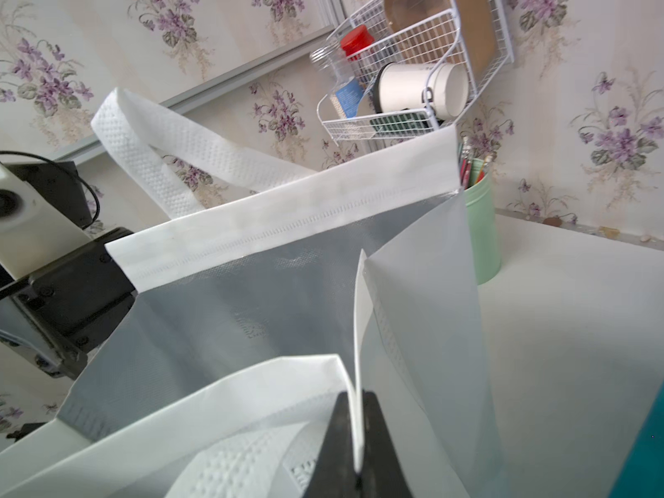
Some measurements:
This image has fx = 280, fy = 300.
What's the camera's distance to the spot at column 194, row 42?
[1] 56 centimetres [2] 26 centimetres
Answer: 1
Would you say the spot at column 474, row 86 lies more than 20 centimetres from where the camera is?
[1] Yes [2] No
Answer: 1
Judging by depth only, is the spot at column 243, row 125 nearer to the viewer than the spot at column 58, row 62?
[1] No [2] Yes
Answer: 1
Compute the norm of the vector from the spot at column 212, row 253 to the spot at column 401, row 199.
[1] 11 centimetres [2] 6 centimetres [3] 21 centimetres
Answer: 1
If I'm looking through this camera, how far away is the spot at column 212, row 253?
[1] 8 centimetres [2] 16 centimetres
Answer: 2
